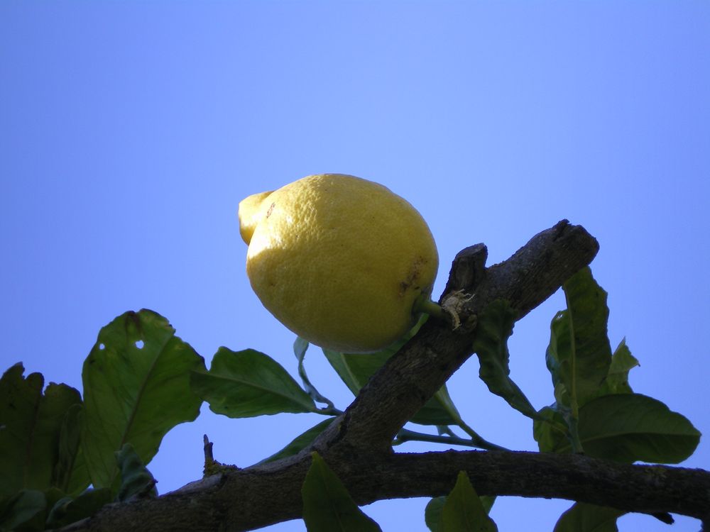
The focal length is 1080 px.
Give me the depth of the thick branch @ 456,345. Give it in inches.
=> 18.1 inches
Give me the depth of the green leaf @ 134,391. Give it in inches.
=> 20.3 inches
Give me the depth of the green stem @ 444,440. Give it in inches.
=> 20.7 inches
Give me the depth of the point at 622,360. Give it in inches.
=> 24.0 inches
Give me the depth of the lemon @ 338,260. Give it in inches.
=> 17.7 inches
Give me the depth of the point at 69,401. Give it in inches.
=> 20.3 inches
